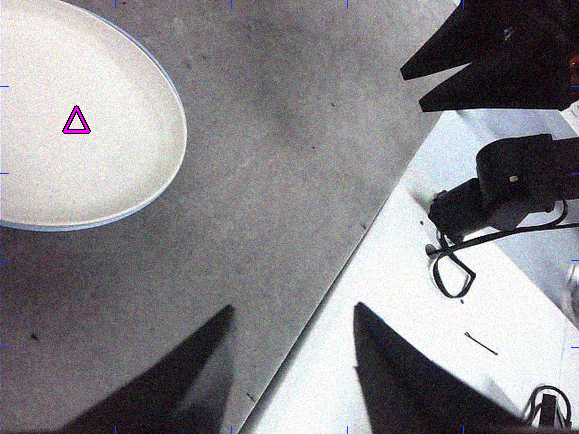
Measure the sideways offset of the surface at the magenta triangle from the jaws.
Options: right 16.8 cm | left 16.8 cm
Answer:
left 16.8 cm
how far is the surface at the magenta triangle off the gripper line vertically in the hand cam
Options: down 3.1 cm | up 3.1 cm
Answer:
up 3.1 cm
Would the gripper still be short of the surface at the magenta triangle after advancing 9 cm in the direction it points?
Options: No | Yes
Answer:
Yes
